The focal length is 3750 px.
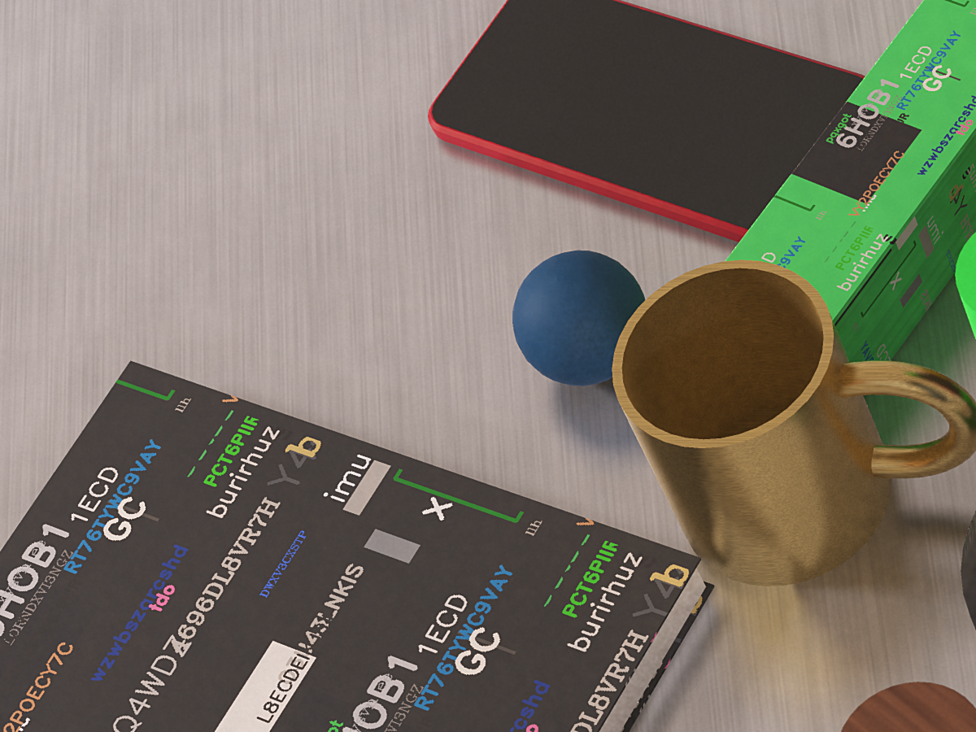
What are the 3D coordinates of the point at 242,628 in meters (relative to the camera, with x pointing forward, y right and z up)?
(1.159, -0.076, -0.081)

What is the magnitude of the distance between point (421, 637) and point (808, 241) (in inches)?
6.65

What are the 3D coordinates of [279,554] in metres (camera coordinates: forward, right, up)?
(1.171, -0.065, -0.059)

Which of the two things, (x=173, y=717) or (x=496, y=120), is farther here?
(x=496, y=120)

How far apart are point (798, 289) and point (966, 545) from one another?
221mm

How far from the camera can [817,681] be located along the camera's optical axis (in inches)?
43.43

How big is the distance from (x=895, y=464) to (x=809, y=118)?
0.15m

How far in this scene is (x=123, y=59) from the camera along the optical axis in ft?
4.41

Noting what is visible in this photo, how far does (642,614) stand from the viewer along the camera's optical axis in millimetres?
1116

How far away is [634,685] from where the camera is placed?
43.80 inches

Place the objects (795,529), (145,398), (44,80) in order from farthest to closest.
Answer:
(44,80)
(145,398)
(795,529)

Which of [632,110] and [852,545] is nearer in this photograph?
[852,545]

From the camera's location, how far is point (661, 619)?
1113 millimetres

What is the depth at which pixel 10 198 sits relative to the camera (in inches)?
52.00

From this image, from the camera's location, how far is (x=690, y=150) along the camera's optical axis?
1.23 meters

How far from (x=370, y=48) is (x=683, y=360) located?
232 millimetres

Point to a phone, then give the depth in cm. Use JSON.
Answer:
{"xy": [641, 107], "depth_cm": 124.2}

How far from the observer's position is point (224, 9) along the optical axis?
4.403 feet
